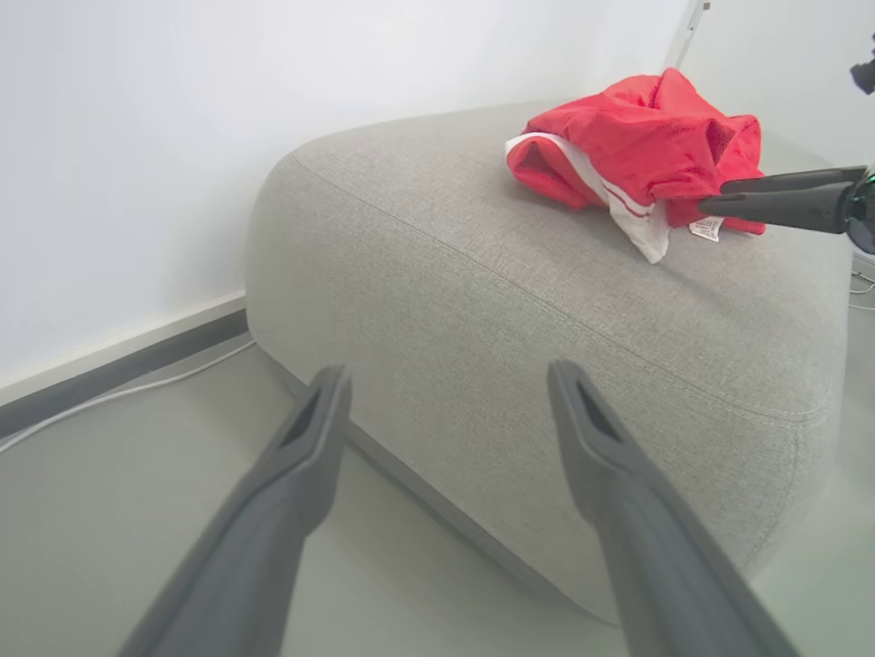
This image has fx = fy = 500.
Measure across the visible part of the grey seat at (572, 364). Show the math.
True span ≈ 51.6 cm
Opposite edges: (249, 229), (825, 470)
Apparent span = sqrt((825 - 249)^2 + (470 - 229)^2) = 624 px
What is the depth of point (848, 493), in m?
0.692
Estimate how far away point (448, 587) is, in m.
0.501
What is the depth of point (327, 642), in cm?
43.6
